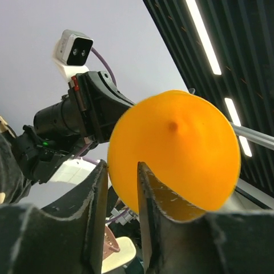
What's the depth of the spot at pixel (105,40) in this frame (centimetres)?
I'd estimate 77.2cm.
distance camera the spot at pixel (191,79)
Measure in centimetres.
That's 319.0cm.
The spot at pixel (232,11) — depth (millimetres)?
Approximately 1906mm.
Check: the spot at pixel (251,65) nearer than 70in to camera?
nope
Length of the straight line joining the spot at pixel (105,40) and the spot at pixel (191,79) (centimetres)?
Roughly 261.2cm.
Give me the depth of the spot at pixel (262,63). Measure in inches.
Depth: 80.1in.
